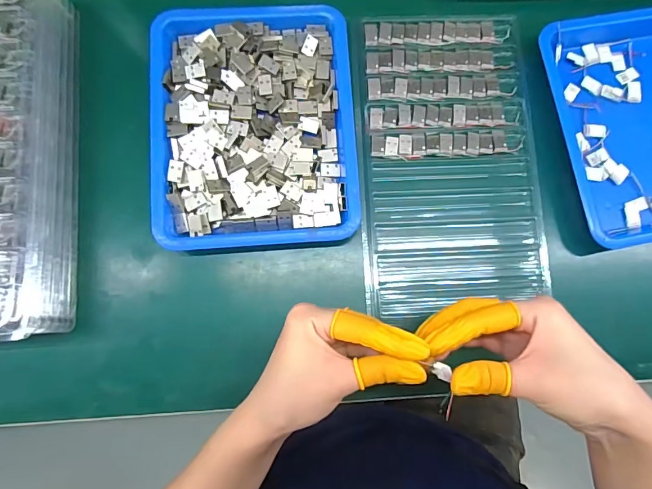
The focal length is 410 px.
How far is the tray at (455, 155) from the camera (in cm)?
38.0
